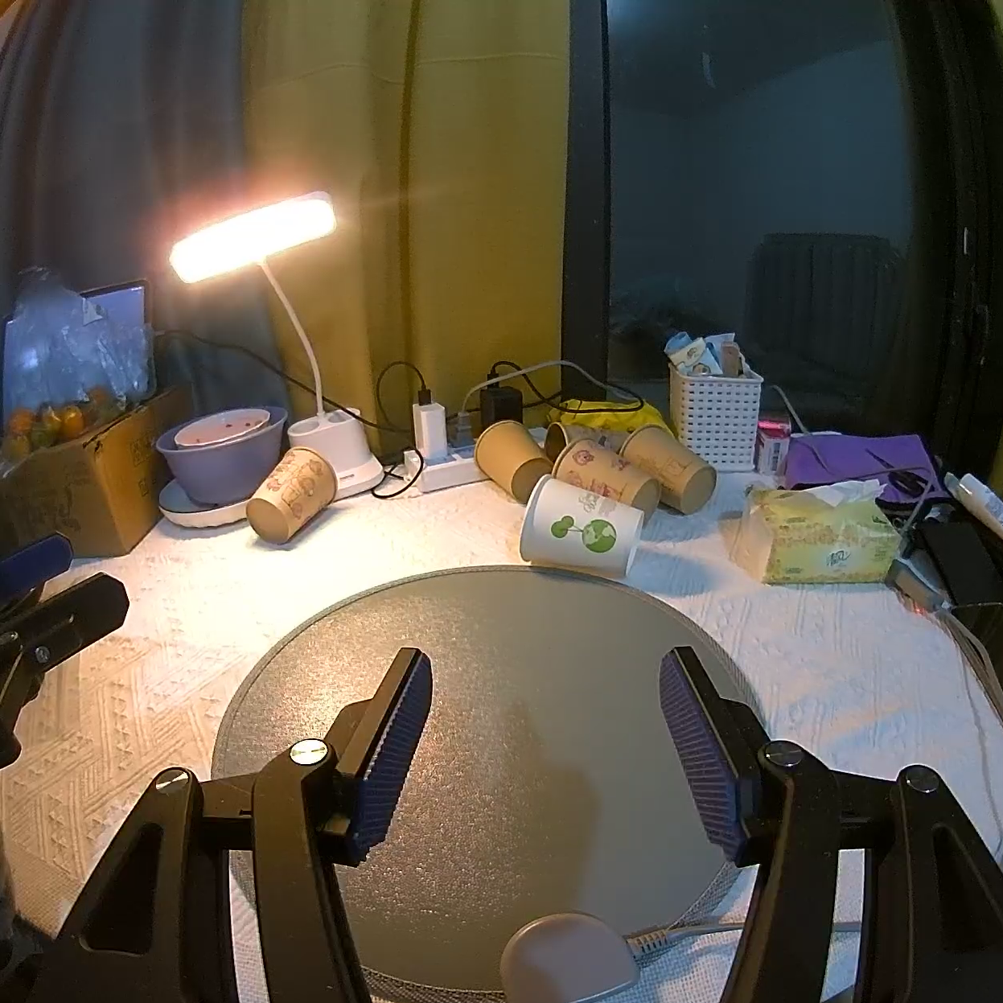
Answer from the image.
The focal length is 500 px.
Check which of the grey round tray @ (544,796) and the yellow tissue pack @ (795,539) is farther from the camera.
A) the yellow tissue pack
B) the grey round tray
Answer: A
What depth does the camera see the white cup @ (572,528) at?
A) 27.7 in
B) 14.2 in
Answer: B
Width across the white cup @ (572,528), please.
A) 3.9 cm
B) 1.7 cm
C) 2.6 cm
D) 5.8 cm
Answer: D
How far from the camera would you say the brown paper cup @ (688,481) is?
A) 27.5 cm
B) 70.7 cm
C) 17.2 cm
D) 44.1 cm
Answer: D
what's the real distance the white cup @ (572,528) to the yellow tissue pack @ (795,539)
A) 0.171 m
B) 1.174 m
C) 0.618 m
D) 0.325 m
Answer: A
